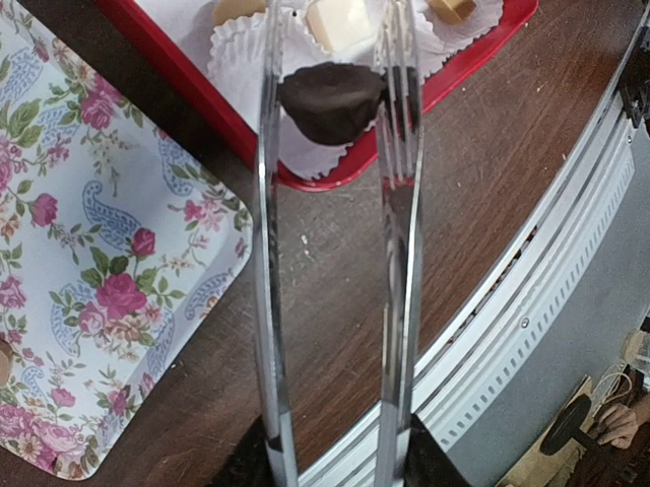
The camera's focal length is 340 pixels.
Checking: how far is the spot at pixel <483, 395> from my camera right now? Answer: Somewhere near 279 millimetres.
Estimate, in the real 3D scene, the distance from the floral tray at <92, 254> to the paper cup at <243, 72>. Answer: Somewhere around 109 millimetres.
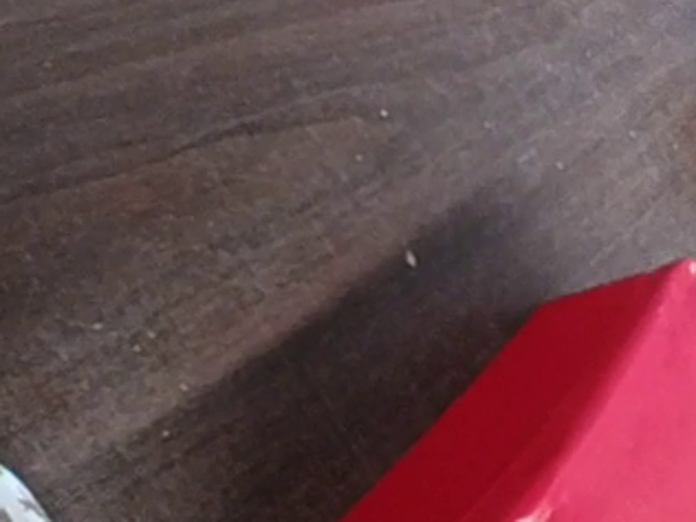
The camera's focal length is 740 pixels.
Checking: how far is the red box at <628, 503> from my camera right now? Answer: Somewhere near 176 millimetres.
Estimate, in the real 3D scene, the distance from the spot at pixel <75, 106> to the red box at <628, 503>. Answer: Somewhere around 186 millimetres.
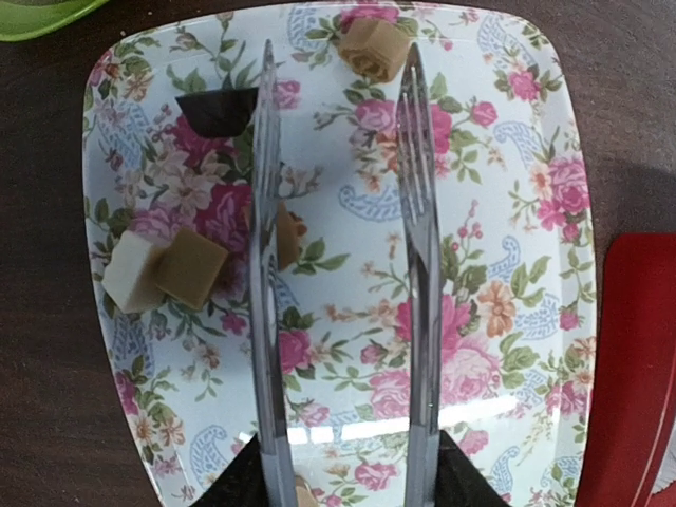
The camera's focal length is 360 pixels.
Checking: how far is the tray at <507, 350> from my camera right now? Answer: Somewhere near 150 millimetres.
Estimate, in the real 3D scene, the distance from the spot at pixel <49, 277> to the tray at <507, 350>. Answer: Somewhere around 215 millimetres.
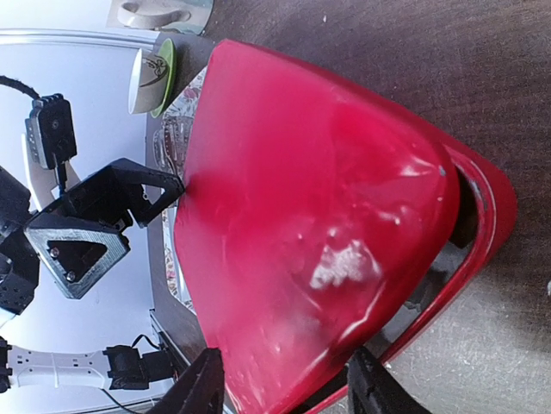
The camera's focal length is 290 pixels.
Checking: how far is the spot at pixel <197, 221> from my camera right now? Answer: Somewhere near 188 millimetres.
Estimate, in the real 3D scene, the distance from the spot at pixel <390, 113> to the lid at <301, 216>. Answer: Somewhere around 44 millimetres.
